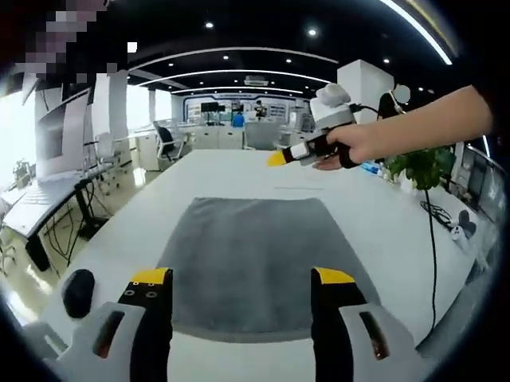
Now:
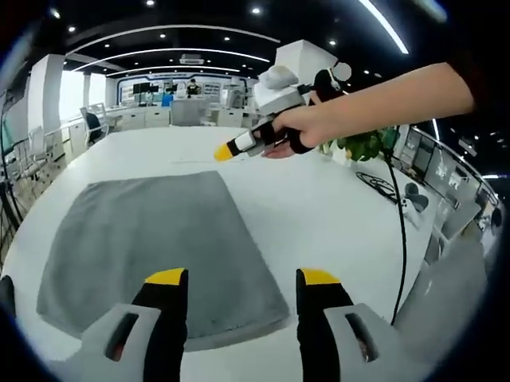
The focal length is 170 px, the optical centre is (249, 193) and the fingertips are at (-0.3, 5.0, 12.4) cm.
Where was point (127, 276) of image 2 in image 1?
[266, 282]
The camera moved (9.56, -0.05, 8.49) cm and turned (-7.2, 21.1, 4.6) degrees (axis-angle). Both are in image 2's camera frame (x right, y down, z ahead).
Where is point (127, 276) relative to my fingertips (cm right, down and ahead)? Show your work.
Same point in image 1: (266, 282)
Lens distortion: too large to triangulate
Depth ≈ 15.1 cm
Right of the camera ≈ -15.2 cm
Down from the camera ≈ 10.4 cm
From the fingertips = (right, down, depth) - fingertips = (-15.2, 10.4, 15.1) - (-0.3, 5.0, 12.4) = (-14.9, 5.4, 2.7) cm
Between the fingers? no
